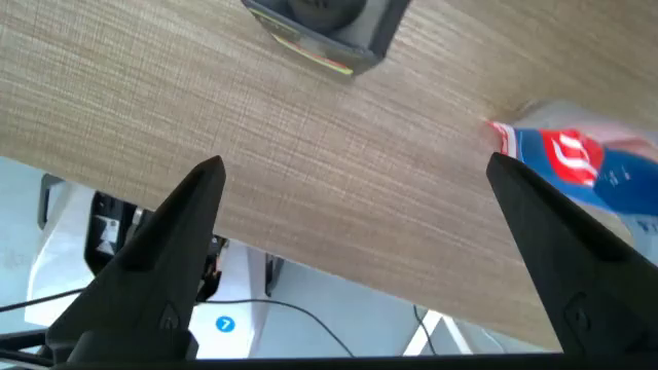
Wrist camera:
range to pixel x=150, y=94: 233 millimetres
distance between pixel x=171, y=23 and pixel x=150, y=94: 50 millimetres
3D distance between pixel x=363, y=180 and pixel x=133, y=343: 206 millimetres
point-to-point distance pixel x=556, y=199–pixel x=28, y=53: 308 millimetres
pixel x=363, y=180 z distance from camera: 254 millimetres
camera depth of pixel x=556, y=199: 92 millimetres
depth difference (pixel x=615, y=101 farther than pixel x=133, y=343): 191 millimetres
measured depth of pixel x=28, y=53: 223 millimetres
